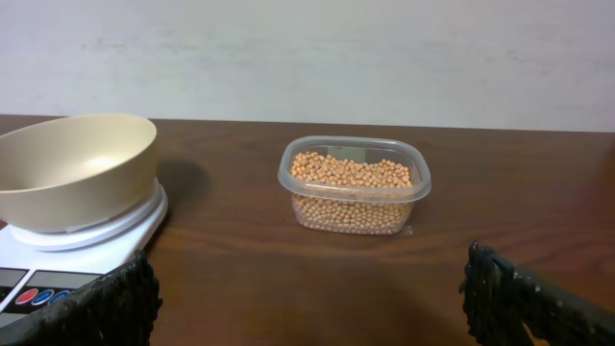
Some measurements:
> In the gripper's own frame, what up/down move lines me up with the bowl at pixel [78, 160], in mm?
down by 71
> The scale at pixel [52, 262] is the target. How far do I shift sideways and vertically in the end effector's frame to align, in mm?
left by 233, down by 123
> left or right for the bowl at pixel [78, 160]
left
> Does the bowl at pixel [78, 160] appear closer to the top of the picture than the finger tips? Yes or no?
Yes
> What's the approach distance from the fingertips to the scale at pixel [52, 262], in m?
0.150
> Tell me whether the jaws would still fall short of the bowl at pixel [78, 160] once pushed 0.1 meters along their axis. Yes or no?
Yes
